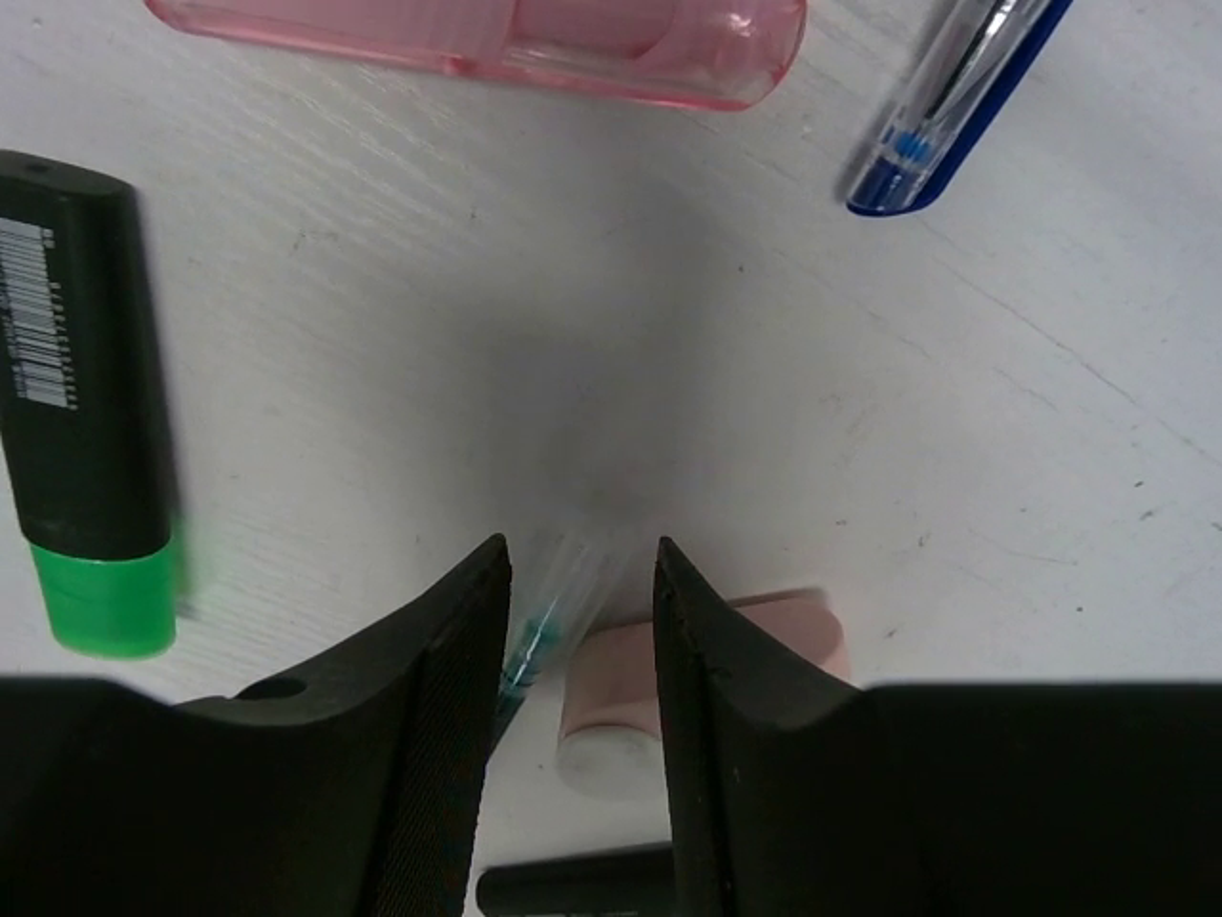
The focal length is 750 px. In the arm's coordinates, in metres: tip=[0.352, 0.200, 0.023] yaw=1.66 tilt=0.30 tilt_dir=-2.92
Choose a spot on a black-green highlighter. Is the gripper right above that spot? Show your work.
Black-green highlighter: at (83, 405)
Spot straight below the gripper: (583, 524)
Error right in the picture ≈ -0.085 m
Error up in the picture ≈ 0.034 m
Picture right, in the arm's axes = (cos(yaw), sin(yaw)) = (cos(1.66), sin(1.66)) = (-0.089, 0.996)
Picture up, in the arm's axes = (-sin(yaw), cos(yaw)) = (-0.996, -0.089)
Move = error right × picture right + error up × picture up = -0.085 × (-0.089, 0.996) + 0.034 × (-0.996, -0.089) = (-0.026, -0.088) m
New position = tip + move = (0.352, 0.200) + (-0.026, -0.088) = (0.326, 0.112) m
Distance to move = √((-0.026)² + (-0.088)²) = 0.092 m
Lined up (within 0.02 m)? 0.092 ≥ 0.02, so no
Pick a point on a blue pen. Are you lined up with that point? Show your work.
Blue pen: at (982, 33)
Spot straight below the gripper: (583, 524)
Error right in the picture ≈ 0.055 m
Error up in the picture ≈ 0.090 m
Picture right, in the arm's axes = (cos(yaw), sin(yaw)) = (cos(1.66), sin(1.66)) = (-0.089, 0.996)
Picture up, in the arm's axes = (-sin(yaw), cos(yaw)) = (-0.996, -0.089)
Move = error right × picture right + error up × picture up = 0.055 × (-0.089, 0.996) + 0.090 × (-0.996, -0.089) = (-0.095, 0.047) m
New position = tip + move = (0.352, 0.200) + (-0.095, 0.047) = (0.257, 0.247) m
Distance to move = √((-0.095)² + 0.047²) = 0.106 m
Lined up (within 0.02 m)? 0.106 ≥ 0.02, so no
